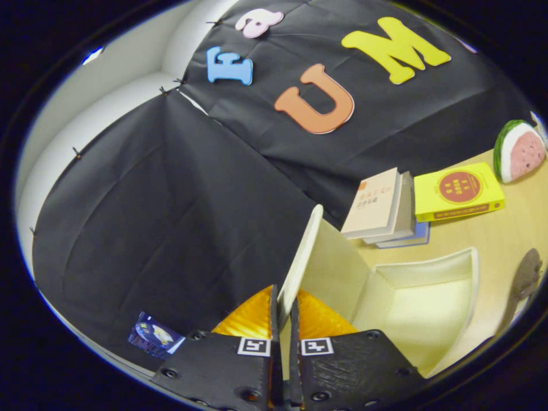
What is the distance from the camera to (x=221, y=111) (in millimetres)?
917

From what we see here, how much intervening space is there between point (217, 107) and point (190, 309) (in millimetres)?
1277

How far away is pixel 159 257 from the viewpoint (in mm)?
709

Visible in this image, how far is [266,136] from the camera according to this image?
92.4 cm

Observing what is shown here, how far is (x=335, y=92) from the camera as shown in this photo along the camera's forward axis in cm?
58.2

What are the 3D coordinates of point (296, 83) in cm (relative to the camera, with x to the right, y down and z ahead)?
(8.3, -62.5, 63.5)

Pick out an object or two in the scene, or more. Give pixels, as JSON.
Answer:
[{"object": "open storage box", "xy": [433, 297]}]

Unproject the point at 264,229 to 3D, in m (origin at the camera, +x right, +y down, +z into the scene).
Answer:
(-0.048, 0.136, 0.919)

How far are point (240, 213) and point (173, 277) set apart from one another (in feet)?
1.636

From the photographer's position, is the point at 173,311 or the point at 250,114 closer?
the point at 173,311

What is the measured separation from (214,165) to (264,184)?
28.9 cm

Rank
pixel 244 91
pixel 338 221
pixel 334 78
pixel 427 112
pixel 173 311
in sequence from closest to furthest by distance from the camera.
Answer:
pixel 427 112 → pixel 334 78 → pixel 173 311 → pixel 244 91 → pixel 338 221

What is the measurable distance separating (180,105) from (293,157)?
0.847 meters

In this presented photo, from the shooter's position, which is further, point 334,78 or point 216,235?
point 216,235

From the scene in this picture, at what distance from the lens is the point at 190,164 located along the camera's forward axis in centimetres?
86.3

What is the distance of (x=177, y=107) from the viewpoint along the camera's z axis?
88.1 cm

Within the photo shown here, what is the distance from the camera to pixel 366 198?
57.7 cm

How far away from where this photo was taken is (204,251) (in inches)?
31.66
